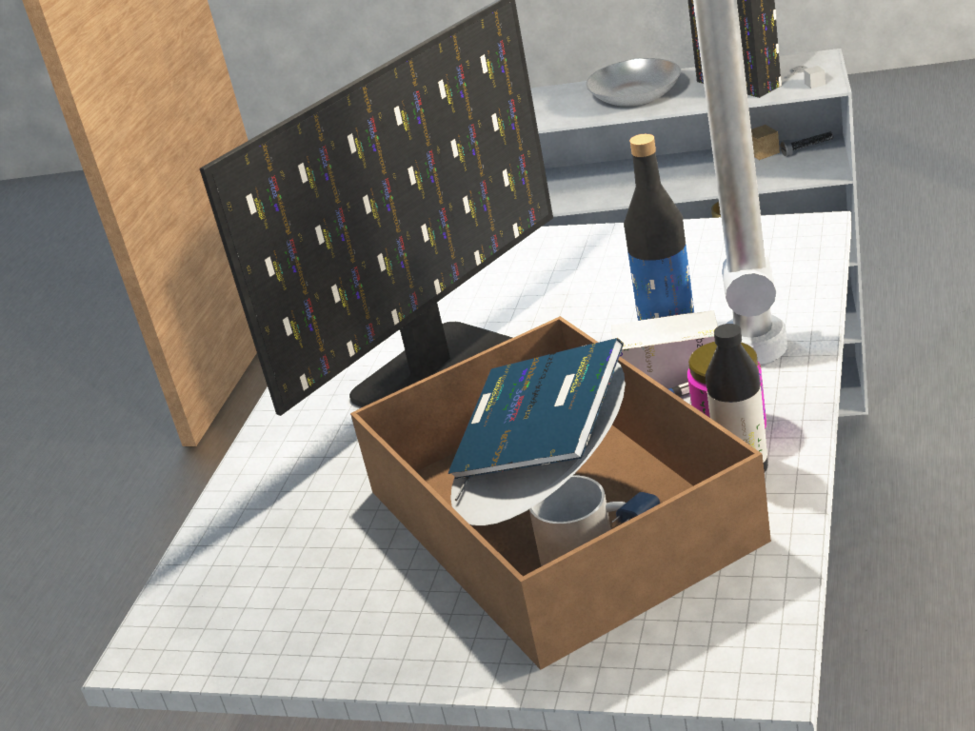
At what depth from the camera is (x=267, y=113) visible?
15.056 feet

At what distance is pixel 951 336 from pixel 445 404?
1.643 m

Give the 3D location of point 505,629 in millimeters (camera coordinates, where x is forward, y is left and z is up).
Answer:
(1560, -19, -280)

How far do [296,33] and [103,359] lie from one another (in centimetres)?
129.8

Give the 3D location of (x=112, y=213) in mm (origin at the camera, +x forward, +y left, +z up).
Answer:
(2952, 751, 304)

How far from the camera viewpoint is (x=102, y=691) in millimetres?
1607

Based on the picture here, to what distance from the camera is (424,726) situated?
242.5 centimetres

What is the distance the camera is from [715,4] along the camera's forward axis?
165.8cm

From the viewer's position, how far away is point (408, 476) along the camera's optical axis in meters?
1.643

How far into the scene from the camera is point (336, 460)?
6.207 ft

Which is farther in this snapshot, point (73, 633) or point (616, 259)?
point (73, 633)

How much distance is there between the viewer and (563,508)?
165.5cm

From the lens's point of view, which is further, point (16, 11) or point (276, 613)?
point (16, 11)

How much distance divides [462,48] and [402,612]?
2.403 ft

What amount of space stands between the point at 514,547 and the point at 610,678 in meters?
0.241

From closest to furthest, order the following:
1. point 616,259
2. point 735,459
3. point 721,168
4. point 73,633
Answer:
point 735,459
point 721,168
point 616,259
point 73,633

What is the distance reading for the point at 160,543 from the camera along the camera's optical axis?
2.983 meters
